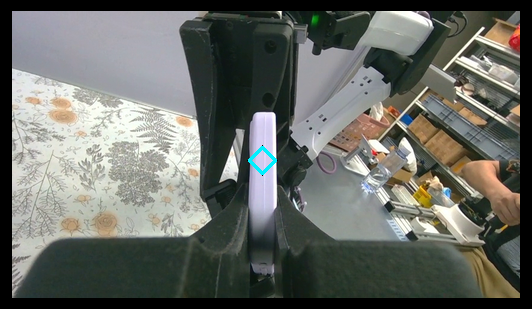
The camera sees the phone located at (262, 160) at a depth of 11.3 cm.
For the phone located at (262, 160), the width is 1.2 cm.
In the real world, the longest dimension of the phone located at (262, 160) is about 7.5 cm.
